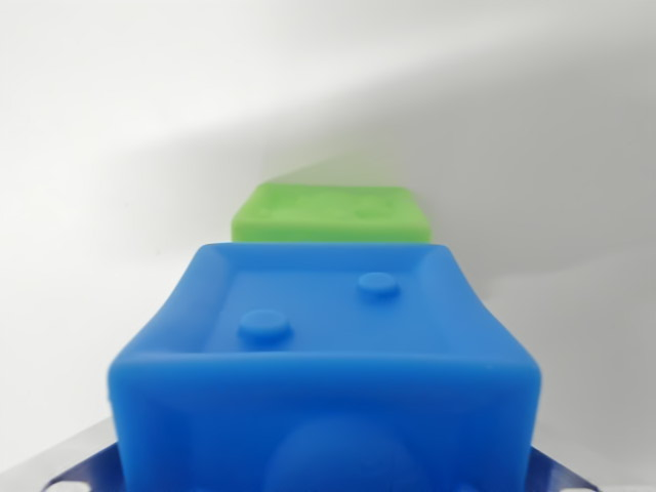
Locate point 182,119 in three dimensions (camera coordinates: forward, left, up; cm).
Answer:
(17.6, 5.2, 4.3)

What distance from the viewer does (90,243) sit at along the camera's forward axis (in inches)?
7.43

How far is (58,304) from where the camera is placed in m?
0.196

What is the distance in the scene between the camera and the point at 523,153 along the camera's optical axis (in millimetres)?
179

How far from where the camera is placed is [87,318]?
197 millimetres

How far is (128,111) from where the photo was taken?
17.5 centimetres

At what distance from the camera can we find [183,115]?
0.176 meters

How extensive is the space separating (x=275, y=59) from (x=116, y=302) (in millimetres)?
106

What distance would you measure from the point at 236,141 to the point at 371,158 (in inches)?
1.84

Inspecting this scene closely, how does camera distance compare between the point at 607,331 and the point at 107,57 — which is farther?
the point at 607,331

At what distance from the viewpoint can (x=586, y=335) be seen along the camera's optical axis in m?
0.198

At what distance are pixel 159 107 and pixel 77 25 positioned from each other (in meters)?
0.035

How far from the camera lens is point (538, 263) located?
0.623ft

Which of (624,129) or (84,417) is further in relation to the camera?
(84,417)

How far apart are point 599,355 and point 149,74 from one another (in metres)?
0.192

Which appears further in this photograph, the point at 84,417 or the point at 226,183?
the point at 84,417

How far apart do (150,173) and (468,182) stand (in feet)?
0.364

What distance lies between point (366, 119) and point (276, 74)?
0.109 ft

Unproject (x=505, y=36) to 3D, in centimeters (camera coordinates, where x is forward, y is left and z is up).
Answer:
(16.8, -5.5, 6.8)

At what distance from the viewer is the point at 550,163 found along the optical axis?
180 millimetres

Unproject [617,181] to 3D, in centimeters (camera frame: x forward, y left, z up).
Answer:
(18.1, -9.8, 2.3)
